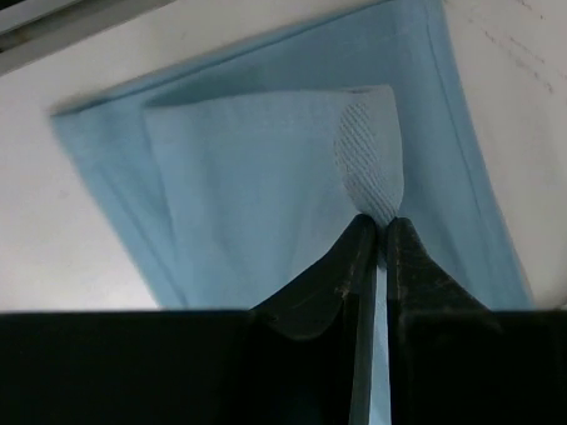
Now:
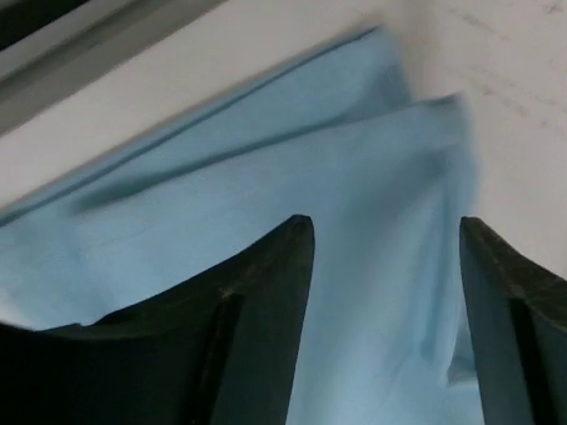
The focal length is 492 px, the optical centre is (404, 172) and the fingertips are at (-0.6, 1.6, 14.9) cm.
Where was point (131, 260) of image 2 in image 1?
[185, 161]
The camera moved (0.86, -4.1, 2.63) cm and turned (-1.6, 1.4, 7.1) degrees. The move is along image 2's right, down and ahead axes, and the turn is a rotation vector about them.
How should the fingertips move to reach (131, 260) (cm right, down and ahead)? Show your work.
Match in image 1: (185, 161)
Lens distortion: small
Corrected for the turn = (185, 161) rotated by (1.6, -1.4, -7.1) degrees = (170, 175)
Shift in y = 175 - 260 = -85 px
Pixels from centre = 175 - 172 = 3 px
Depth = (focal length × move down - pixels from centre × move ahead) / shift = (492 × (-4.1) - 3 × 2.63) / (-85) = (-2017.2 - 7.89) / (-85) = -2025.09 / (-85) = 23.8 cm
Right of the camera ≈ -13.3 cm
Down from the camera ≈ 4.4 cm
From the fingertips = (right, down, depth) - fingertips = (-13.3, 4.4, 23.8) - (-0.6, 1.6, 14.9) = (-12.7, 2.8, 8.9) cm
Would the fingertips close on that exact spot? no
